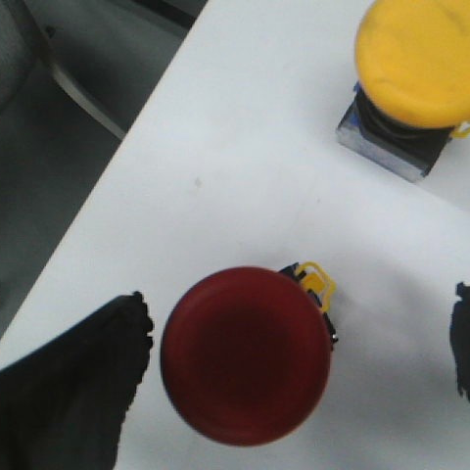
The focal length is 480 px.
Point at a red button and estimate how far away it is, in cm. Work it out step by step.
Pixel: (247, 345)
Edge pixels: (245, 267), (245, 445)
Span in the image = 445 − 267 = 178 px
Actual span ≈ 3.7 cm
Distance from the camera = focal length × actual span ÷ span in the image = 480 × 3.7 ÷ 178 = 10.0 cm
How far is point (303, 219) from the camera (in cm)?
18.5
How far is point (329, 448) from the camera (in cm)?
17.3
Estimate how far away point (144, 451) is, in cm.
17.7
